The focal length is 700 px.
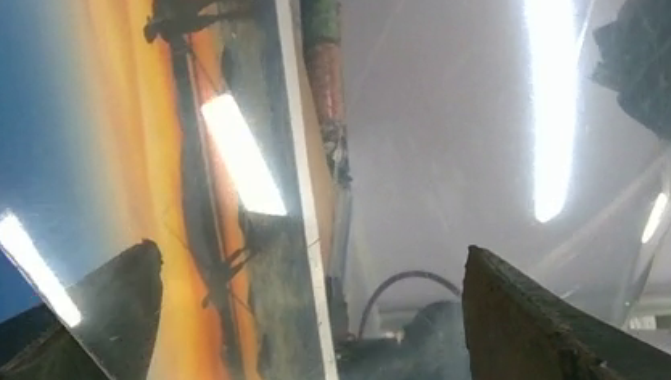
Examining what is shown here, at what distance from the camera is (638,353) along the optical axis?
0.092 meters

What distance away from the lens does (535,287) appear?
0.115 metres

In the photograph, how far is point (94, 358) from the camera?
0.101 m

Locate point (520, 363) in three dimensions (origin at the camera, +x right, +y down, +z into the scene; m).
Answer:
(0.028, 0.026, 0.106)

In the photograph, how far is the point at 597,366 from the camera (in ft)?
0.278

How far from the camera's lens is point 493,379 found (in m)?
0.121

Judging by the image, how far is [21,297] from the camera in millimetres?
201

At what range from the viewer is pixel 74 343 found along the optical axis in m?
0.094

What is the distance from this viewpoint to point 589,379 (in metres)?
0.082

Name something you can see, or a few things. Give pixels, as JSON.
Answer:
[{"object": "clear sheet", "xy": [457, 103]}]
